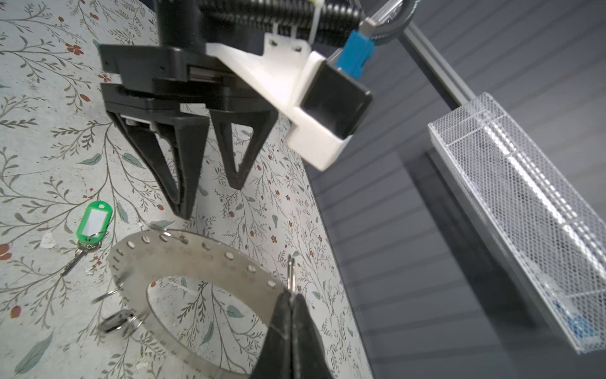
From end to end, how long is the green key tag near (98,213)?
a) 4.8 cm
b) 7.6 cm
a
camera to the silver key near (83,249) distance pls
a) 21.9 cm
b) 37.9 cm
a
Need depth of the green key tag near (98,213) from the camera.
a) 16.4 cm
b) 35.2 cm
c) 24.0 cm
c
